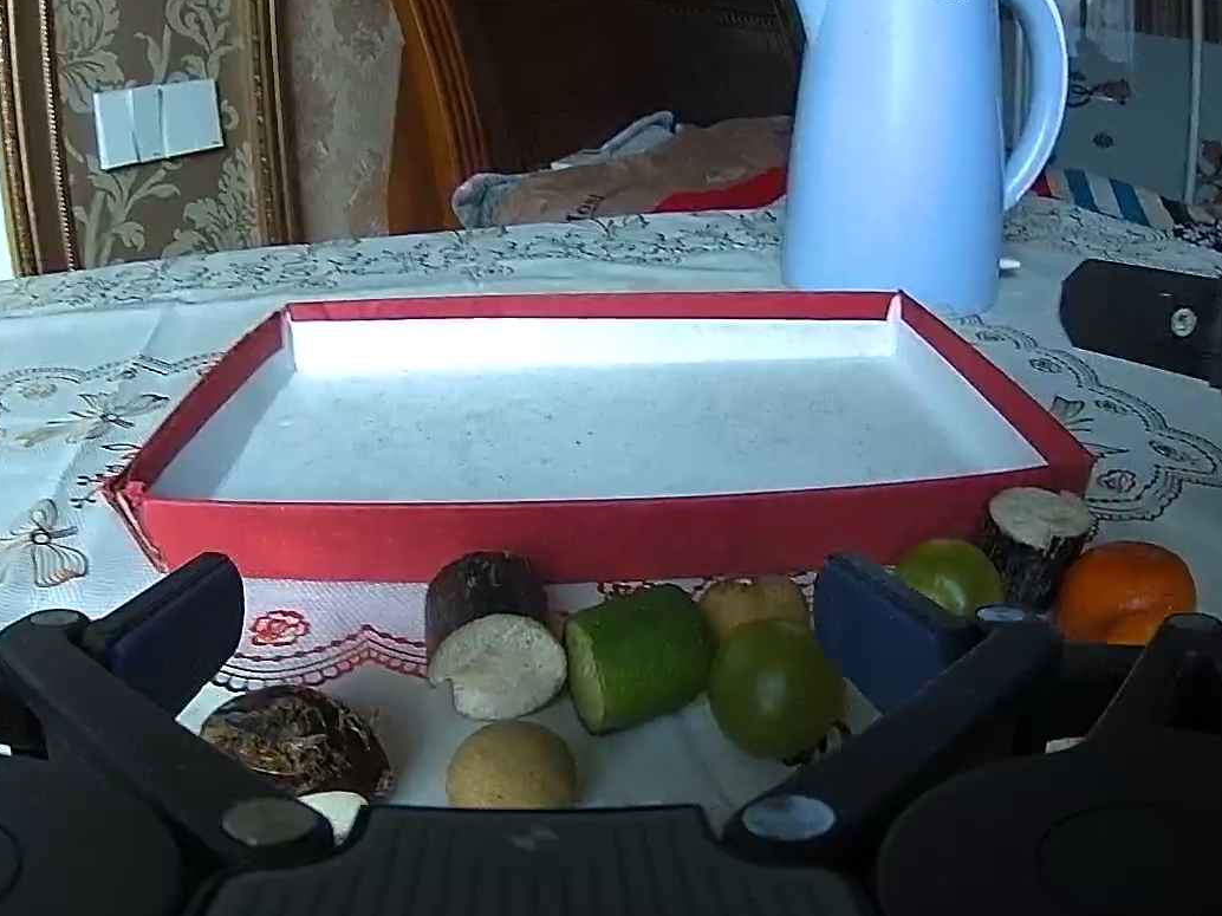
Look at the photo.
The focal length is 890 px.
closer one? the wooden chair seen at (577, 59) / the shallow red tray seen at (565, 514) the shallow red tray
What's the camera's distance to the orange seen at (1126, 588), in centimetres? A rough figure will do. 20 cm
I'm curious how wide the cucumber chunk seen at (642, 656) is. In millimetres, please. 38 mm
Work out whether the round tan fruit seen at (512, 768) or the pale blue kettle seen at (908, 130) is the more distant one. the pale blue kettle
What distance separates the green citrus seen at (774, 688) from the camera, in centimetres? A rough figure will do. 19 cm
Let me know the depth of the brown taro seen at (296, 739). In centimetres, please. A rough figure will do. 18 cm
